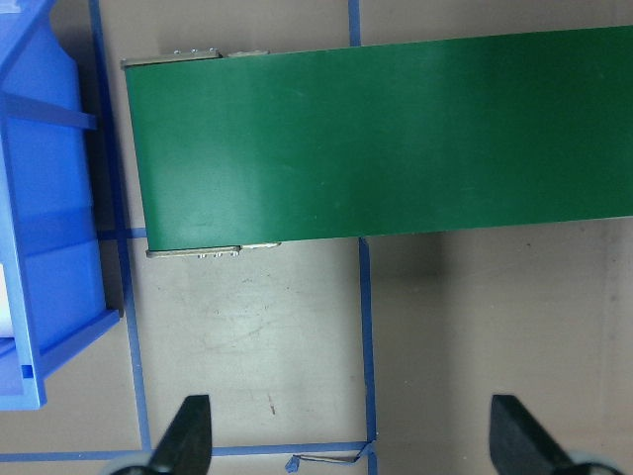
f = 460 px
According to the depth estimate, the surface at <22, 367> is 33.0 cm from the camera.
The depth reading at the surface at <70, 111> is 39.4 cm.
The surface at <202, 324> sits 46.8 cm from the camera.
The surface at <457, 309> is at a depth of 46.1 cm.
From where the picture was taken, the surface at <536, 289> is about 45.6 cm away.
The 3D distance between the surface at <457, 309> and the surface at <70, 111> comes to 40.2 cm.
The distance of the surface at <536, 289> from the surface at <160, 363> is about 38.9 cm.
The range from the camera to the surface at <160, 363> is 47.6 cm.
